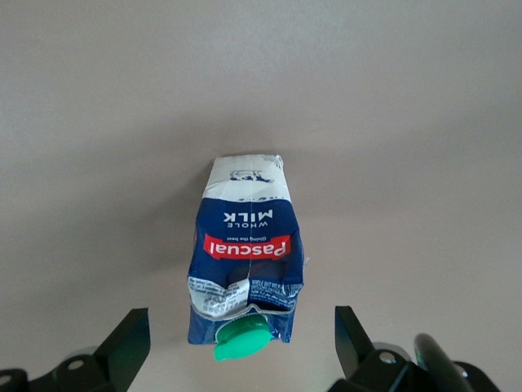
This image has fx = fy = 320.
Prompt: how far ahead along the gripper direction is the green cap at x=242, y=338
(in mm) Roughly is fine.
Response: 11mm

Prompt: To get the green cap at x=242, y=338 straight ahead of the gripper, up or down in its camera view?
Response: down

